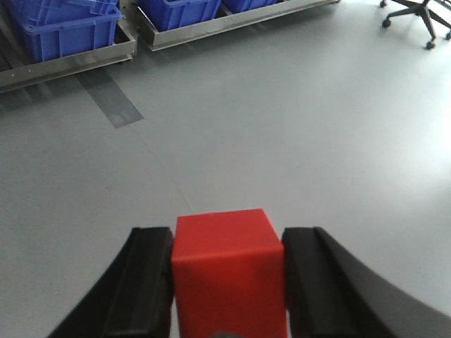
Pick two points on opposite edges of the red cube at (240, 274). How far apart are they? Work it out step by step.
Actual size ≈ 3.5 cm
Opposite edges: (172, 278), (284, 272)
Size in the image = √((284 − 172)² + (278 − 272)²) = 112 px
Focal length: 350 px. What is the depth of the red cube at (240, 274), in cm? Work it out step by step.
Depth = focal length × actual size / size in the image = 350 × 3.5 / 112 = 10.9 cm
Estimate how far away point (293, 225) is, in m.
1.335
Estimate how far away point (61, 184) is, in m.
1.218
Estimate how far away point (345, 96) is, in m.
1.971
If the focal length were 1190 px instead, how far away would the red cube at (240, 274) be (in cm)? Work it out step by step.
Depth = focal length × actual size / size in the image = 1190 × 3.5 / 112 = 37.2 cm
